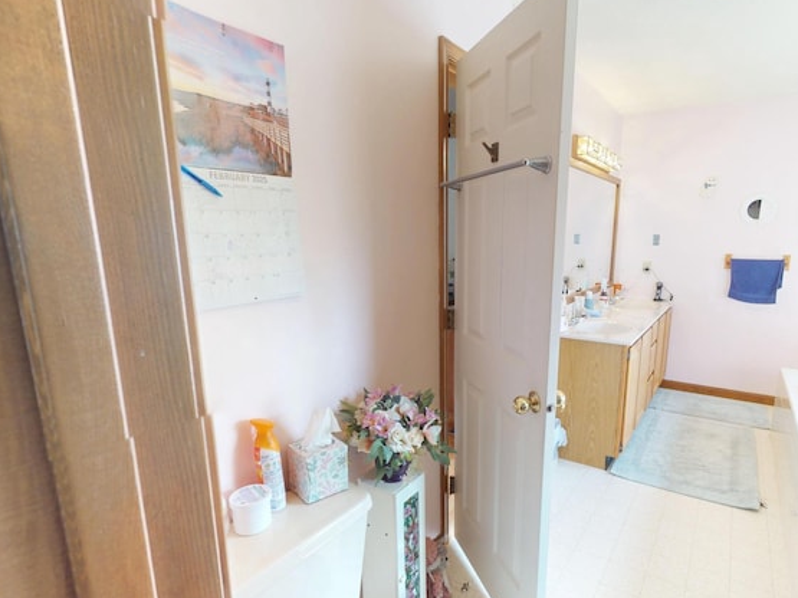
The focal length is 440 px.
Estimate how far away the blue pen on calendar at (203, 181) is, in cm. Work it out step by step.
Edges: (180, 166), (222, 196)
Real size ≈ 11.2 cm
Apparent size = √((222 − 180)² + (196 − 166)²) = 52 px
Distance = focal length × real size ÷ apparent size = 440 × 11.2 ÷ 52 = 94.8 cm
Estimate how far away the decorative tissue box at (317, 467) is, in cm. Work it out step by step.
Edges: (288, 445), (347, 488)
Real size ≈ 19.6 cm
Apparent size = √((347 − 288)² + (488 − 445)²) = 73 px
Distance = focal length × real size ÷ apparent size = 440 × 19.6 ÷ 73 = 118.1 cm
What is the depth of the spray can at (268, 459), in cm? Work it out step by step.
Edges: (262, 418), (275, 511)
Real size ≈ 23.5 cm
Apparent size = √((275 − 262)² + (511 − 418)²) = 94 px
Distance = focal length × real size ÷ apparent size = 440 × 23.5 ÷ 94 = 110.0 cm
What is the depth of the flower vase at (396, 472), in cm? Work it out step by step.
Edges: (381, 478), (409, 468)
Real size ≈ 9.3 cm
Apparent size = √((409 − 381)² + (478 − 468)²) = 30 px
Distance = focal length × real size ÷ apparent size = 440 × 9.3 ÷ 30 = 136.4 cm
